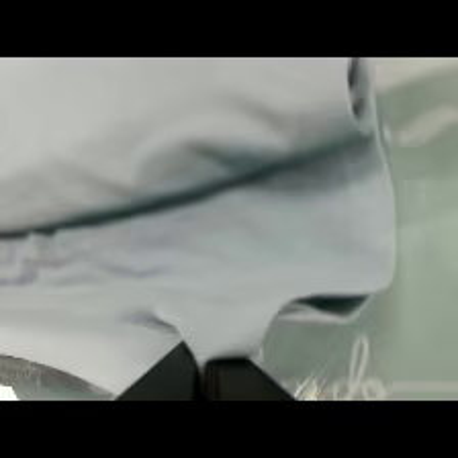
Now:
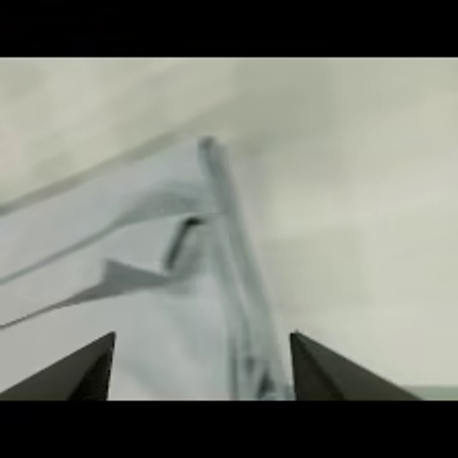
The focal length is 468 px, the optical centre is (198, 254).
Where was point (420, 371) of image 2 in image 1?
out of view
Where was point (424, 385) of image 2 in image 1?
out of view
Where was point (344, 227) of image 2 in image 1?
out of view
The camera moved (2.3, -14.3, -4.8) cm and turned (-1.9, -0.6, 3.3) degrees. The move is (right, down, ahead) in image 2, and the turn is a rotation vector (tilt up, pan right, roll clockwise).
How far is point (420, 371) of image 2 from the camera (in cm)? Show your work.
In image 1: out of view, so can't triangulate
Estimated depth ≈ 21.9 cm
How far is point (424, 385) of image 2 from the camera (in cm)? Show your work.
In image 1: out of view, so can't triangulate
Estimated depth ≈ 22.1 cm
